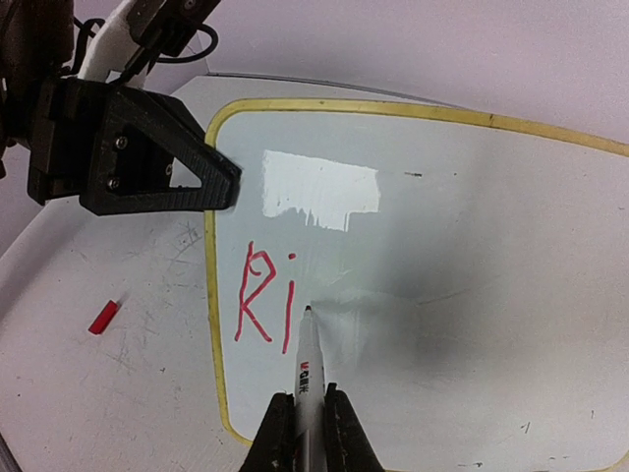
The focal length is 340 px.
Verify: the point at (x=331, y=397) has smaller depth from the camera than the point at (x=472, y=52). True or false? true
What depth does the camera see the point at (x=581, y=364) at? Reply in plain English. In camera coordinates, the point at (x=581, y=364) has a depth of 4.9 in.
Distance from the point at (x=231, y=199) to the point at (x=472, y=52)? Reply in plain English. Straight-line distance, the point at (x=472, y=52) to the point at (x=231, y=199): 18.5 in.
